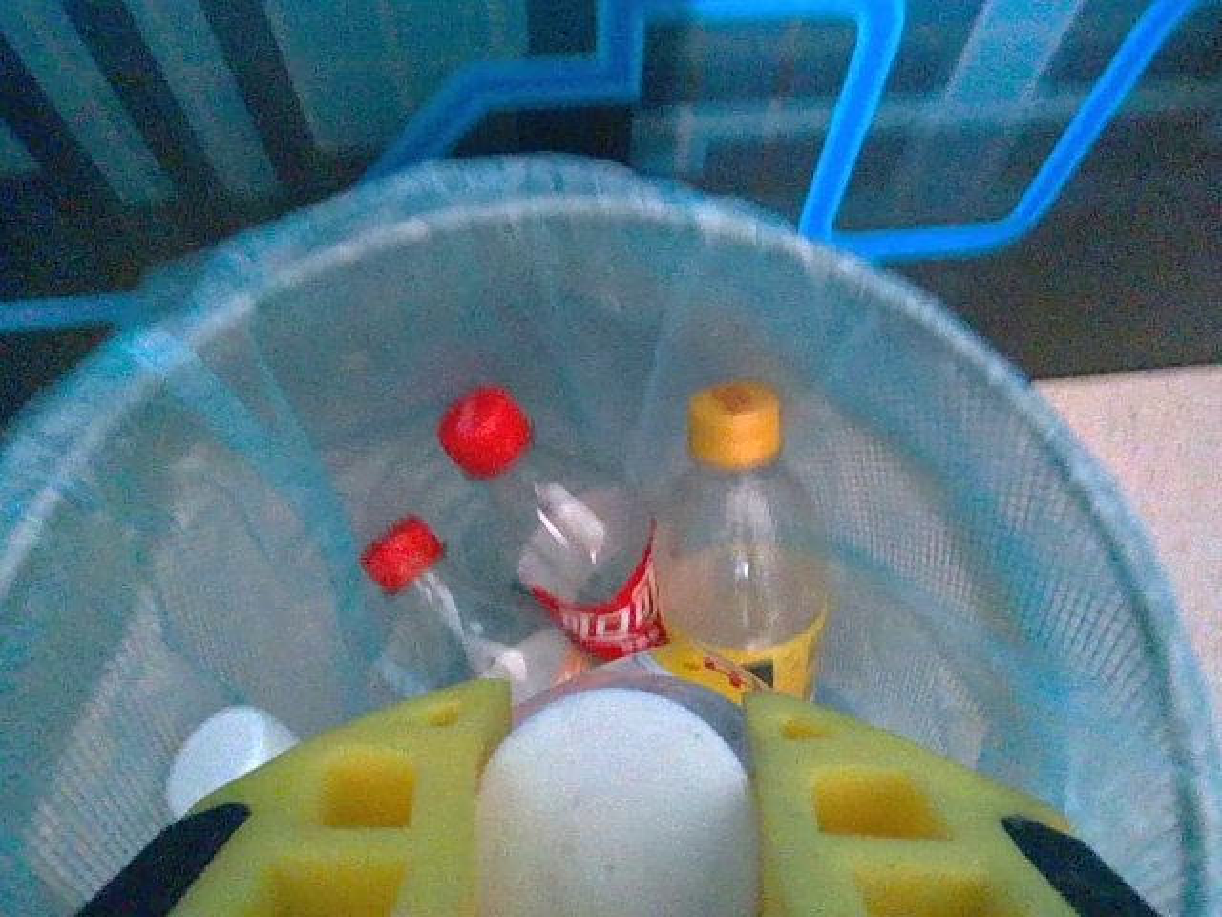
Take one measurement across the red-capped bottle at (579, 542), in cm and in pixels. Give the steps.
Actual size ≈ 11.7 cm
Endpoints: (446, 413), (660, 621)
Size in pixels = sqrt((660 - 446)^2 + (621 - 413)^2) = 298 px
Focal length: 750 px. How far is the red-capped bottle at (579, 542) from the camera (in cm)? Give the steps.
Depth = focal length * actual size / size in pixels = 750 * 11.7 / 298 = 29.4 cm
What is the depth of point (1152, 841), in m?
0.14
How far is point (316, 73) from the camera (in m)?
0.27
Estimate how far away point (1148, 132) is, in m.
0.35
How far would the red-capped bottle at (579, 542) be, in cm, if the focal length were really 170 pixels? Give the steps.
Depth = focal length * actual size / size in pixels = 170 * 11.7 / 298 = 6.7 cm
